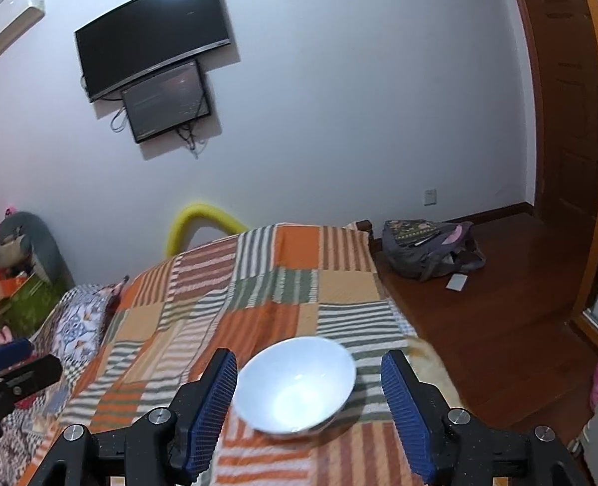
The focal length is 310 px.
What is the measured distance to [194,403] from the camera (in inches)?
3.26

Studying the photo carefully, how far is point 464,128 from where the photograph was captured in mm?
1503

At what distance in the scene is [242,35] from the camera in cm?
118.7

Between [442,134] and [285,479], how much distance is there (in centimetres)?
172.3

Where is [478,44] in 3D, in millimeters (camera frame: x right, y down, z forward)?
(1003, -1198, 1285)

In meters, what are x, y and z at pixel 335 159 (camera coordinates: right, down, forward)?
(0.180, -0.424, 1.508)

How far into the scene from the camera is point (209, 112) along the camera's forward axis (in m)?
1.258

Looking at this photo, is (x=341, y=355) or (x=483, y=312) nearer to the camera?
(x=341, y=355)

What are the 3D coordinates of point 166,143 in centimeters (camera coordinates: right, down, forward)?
(-63.7, -49.9, 135.0)

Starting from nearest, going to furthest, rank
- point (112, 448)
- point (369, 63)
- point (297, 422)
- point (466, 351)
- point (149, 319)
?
point (112, 448), point (297, 422), point (149, 319), point (466, 351), point (369, 63)

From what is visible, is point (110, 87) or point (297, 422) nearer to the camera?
point (297, 422)

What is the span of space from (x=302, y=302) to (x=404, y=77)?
135.8cm

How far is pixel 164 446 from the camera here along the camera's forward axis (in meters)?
0.065

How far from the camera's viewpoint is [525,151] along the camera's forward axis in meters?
1.597

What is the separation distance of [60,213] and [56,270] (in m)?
0.323

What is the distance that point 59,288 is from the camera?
138.0 centimetres

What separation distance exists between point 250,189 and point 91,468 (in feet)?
4.943

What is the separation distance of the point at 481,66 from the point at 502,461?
1.971 metres

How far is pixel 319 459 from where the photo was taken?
26.0 centimetres

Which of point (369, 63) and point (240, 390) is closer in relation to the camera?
point (240, 390)

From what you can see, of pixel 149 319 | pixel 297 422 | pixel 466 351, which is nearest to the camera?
pixel 297 422

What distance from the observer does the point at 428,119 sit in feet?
4.805

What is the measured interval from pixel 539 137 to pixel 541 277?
0.931 metres
